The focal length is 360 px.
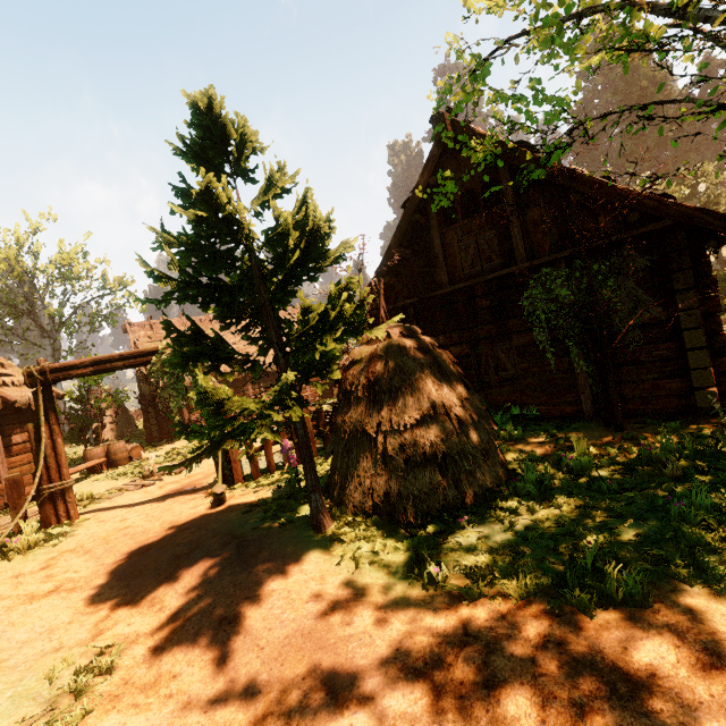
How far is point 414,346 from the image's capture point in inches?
248

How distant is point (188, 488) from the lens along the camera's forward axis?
9.59 metres

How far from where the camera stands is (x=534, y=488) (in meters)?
5.69

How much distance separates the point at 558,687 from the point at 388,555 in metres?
2.40

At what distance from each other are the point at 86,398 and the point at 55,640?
17.8 m

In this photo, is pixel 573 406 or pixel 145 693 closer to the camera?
pixel 145 693

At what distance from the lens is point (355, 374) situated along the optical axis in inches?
249

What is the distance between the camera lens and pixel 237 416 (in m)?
4.30

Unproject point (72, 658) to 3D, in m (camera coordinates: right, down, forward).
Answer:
(-3.12, 3.17, 3.90)

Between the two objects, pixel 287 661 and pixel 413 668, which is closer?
pixel 413 668

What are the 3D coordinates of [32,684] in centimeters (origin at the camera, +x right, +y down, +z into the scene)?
(-331, 322, 363)

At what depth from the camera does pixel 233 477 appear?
8.93 m

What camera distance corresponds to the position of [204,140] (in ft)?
16.1

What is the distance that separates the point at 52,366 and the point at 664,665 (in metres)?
10.9

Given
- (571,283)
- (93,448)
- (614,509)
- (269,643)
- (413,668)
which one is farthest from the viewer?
(93,448)

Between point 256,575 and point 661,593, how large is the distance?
4.35m

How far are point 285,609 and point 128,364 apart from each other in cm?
686

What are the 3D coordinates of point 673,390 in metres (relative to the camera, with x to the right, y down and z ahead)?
(6.17, 0.55, 7.22)

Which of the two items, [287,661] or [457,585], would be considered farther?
[457,585]

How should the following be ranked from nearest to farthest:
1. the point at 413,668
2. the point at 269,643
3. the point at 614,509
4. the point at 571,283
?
the point at 413,668 → the point at 269,643 → the point at 614,509 → the point at 571,283

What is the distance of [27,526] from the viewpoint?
727 centimetres

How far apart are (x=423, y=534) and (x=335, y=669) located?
7.03ft

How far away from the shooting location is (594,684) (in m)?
2.68
